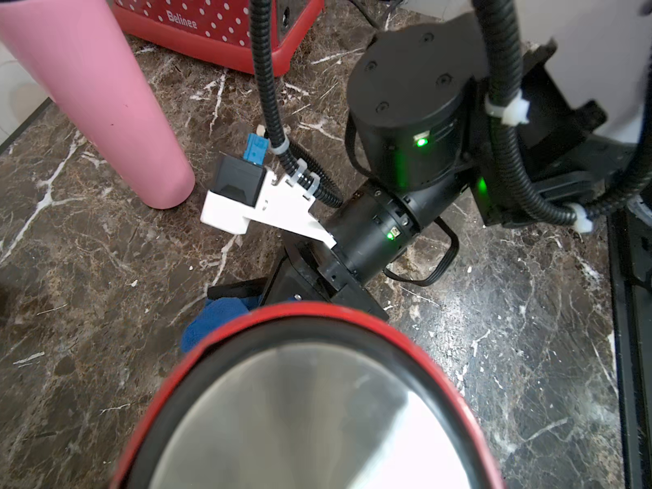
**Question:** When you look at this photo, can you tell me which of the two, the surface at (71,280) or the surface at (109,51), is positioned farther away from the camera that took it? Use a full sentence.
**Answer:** For the surface at (71,280) versus the surface at (109,51), the deeper object is the surface at (71,280).

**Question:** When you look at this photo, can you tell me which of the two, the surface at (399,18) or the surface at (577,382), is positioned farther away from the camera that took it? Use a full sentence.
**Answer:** For the surface at (399,18) versus the surface at (577,382), the deeper object is the surface at (399,18).

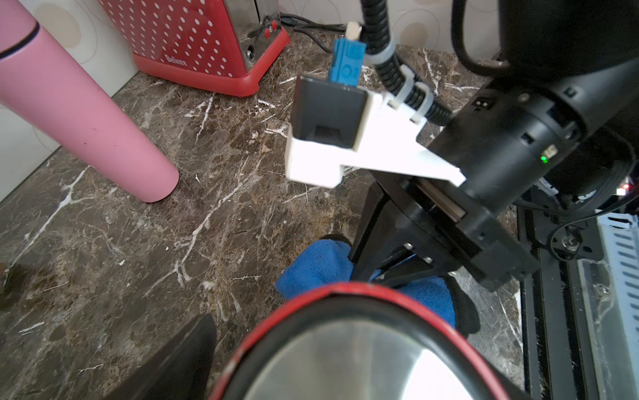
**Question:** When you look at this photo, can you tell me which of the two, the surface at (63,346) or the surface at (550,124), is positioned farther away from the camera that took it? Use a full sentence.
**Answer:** For the surface at (63,346) versus the surface at (550,124), the deeper object is the surface at (63,346).

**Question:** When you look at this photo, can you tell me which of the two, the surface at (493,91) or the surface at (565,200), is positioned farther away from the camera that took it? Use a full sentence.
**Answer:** For the surface at (493,91) versus the surface at (565,200), the deeper object is the surface at (565,200).

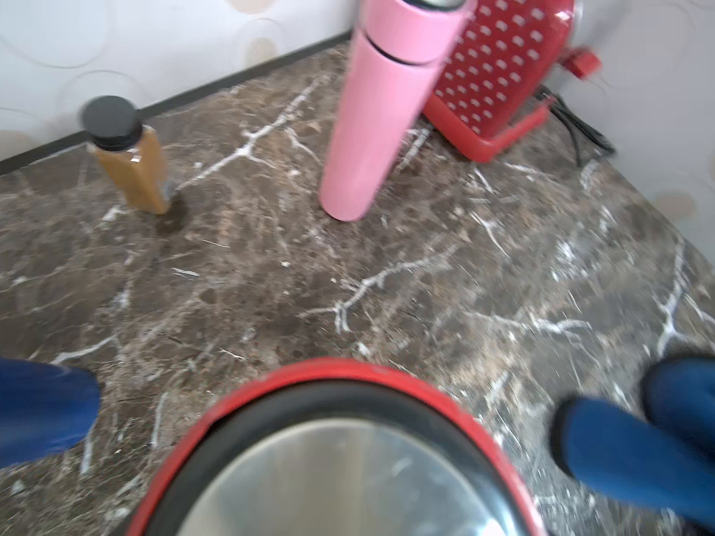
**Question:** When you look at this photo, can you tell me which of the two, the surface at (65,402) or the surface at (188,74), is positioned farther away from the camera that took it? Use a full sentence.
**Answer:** For the surface at (65,402) versus the surface at (188,74), the deeper object is the surface at (188,74).

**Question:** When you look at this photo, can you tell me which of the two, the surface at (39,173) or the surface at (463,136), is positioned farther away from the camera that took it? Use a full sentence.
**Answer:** For the surface at (39,173) versus the surface at (463,136), the deeper object is the surface at (463,136).

